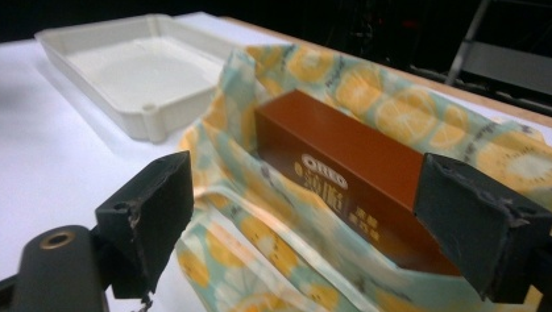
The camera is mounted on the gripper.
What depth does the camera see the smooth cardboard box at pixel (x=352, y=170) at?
about 181 mm

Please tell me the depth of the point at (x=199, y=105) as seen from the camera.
about 304 mm

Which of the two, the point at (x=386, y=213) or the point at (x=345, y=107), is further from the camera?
the point at (x=345, y=107)

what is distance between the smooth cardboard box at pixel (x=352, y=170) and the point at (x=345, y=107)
about 113 mm

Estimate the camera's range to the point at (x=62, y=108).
about 329 mm

